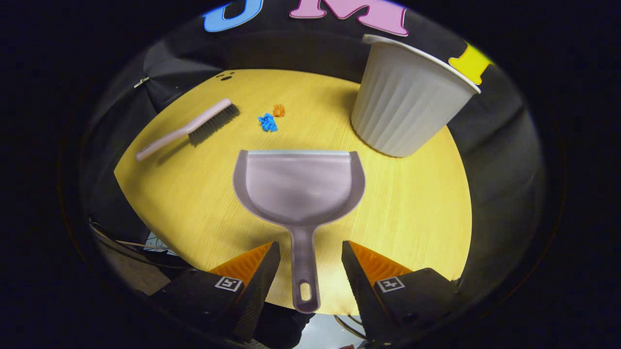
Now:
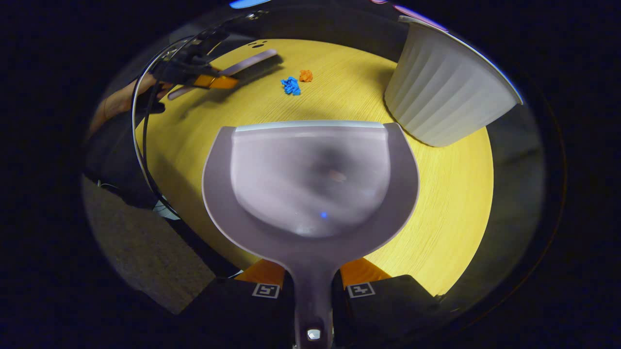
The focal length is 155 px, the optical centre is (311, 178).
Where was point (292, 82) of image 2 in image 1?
[269, 118]
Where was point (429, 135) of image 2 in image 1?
[396, 148]
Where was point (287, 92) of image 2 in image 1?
[265, 129]
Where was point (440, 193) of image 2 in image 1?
[418, 195]
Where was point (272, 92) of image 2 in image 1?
[250, 130]
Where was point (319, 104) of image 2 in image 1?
[296, 137]
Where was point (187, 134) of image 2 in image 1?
[174, 175]
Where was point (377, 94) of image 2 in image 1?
[345, 120]
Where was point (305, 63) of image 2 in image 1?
[275, 97]
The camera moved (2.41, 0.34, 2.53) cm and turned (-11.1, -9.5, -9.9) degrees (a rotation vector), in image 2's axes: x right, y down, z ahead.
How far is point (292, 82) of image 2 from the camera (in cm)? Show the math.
Match in image 1: (269, 118)
Lens distortion: too large to triangulate
Depth ≈ 23.2 cm
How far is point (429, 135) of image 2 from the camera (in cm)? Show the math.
Match in image 1: (396, 148)
Lens distortion: too large to triangulate
Depth ≈ 18.5 cm
